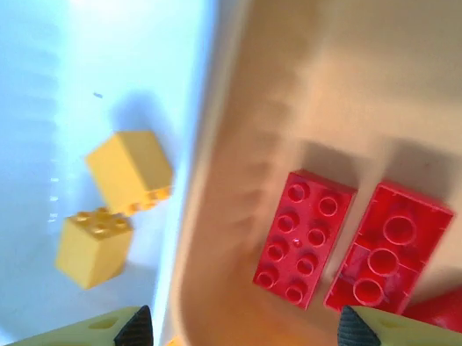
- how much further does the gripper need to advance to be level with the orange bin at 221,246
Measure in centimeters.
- About 7.3 centimeters along the axis.
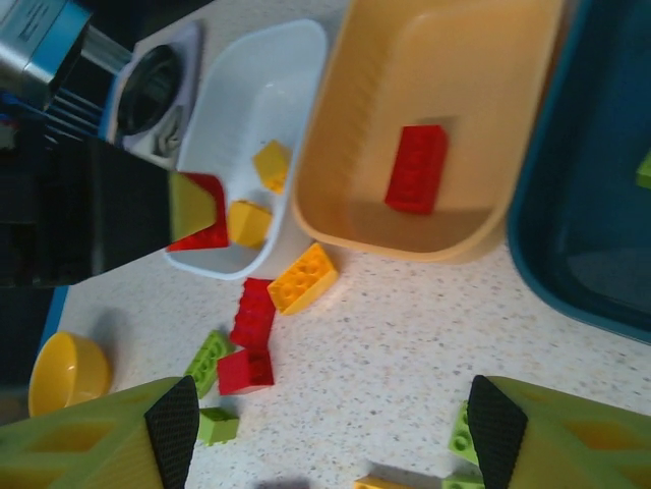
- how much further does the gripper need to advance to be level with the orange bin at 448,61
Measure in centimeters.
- About 29.9 centimeters along the axis.
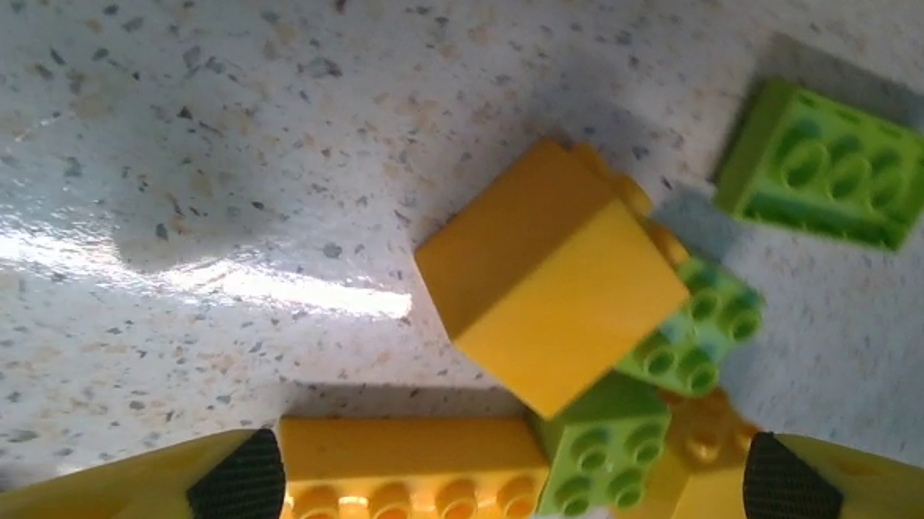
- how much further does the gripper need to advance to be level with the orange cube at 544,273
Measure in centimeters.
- About 2.4 centimeters along the axis.
